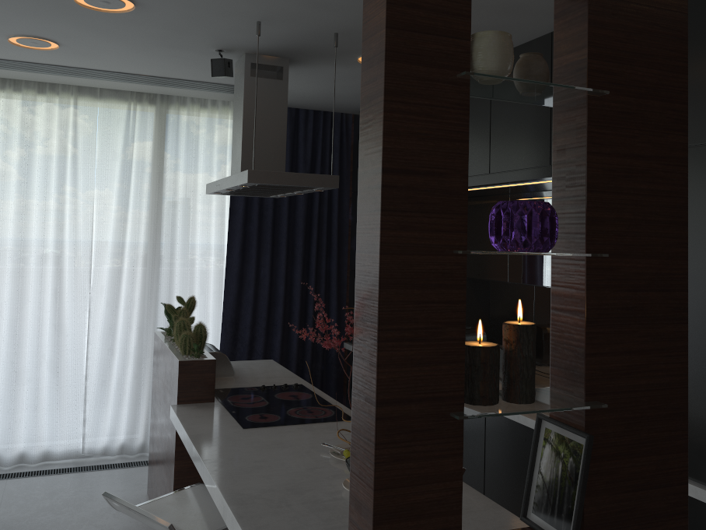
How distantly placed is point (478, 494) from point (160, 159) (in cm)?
349

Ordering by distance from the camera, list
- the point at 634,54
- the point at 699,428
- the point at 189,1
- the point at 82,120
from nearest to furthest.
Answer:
the point at 634,54 → the point at 699,428 → the point at 189,1 → the point at 82,120

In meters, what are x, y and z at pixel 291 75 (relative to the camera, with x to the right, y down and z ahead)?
(-0.37, -1.16, 4.12)

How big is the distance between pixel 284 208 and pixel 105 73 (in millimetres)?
1623

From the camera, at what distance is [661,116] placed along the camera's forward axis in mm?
1434

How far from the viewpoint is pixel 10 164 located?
4.57 metres

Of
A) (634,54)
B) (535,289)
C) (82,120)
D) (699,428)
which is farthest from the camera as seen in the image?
(82,120)

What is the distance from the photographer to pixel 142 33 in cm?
334

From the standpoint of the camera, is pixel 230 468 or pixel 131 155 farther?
pixel 131 155

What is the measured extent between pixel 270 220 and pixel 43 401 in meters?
1.96

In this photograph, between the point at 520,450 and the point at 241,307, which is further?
the point at 241,307

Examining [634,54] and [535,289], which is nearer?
[634,54]

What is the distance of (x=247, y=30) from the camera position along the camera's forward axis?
3235 mm

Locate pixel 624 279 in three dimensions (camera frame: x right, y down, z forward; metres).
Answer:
(0.55, 0.03, 1.41)

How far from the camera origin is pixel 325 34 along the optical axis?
10.7ft

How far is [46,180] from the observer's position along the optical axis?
15.2 ft

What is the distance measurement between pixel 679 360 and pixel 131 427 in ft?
13.9

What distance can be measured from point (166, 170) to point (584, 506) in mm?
4167

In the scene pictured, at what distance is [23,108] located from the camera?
4530 millimetres

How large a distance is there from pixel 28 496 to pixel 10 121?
2.37 metres

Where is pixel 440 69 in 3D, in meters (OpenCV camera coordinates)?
(0.16, -0.36, 1.23)

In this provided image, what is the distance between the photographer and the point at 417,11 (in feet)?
3.96

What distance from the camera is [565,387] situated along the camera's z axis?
1.44 m
